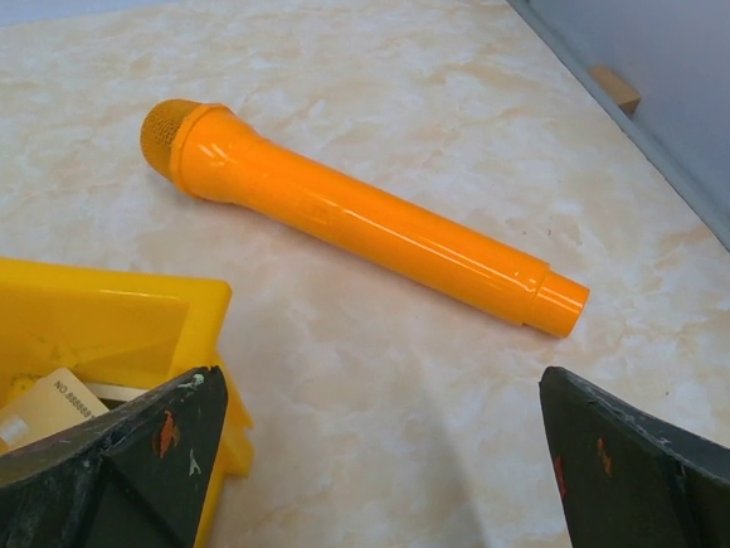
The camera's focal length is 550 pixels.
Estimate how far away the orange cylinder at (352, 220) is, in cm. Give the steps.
Real size ≈ 22.9 cm
Endpoints: (145, 120), (572, 327)
Size in the image = √((572 - 145)² + (327 - 120)²) = 475 px
Depth = focal length × real size / size in the image = 550 × 22.9 / 475 = 26.5 cm
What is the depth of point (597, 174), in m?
0.31
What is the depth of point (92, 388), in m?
0.20
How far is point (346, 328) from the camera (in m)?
0.25
